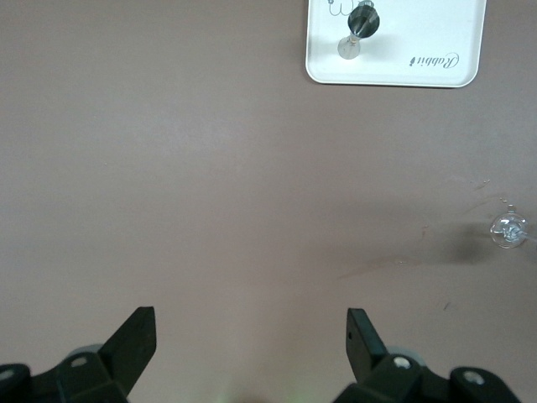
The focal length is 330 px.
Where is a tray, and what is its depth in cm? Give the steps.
Pixel: (403, 75)
Opposite edges: (306, 44), (481, 44)
Span in pixels = 481 − 306 = 175 px
Actual span ≈ 31.2 cm
Depth = focal length × actual span ÷ span in pixels = 330 × 31.2 ÷ 175 = 58.8 cm
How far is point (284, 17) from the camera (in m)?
0.589
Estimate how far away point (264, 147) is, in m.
0.622
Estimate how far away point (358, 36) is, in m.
0.486
